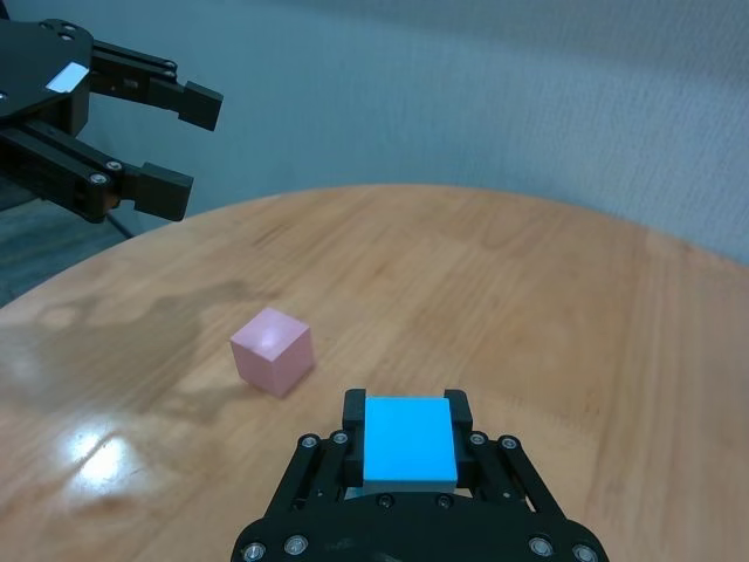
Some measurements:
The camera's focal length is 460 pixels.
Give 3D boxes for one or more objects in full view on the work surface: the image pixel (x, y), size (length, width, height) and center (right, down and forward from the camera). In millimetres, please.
pink cube: [273, 351], [31, 31, 30], [-54, 41, 249] mm

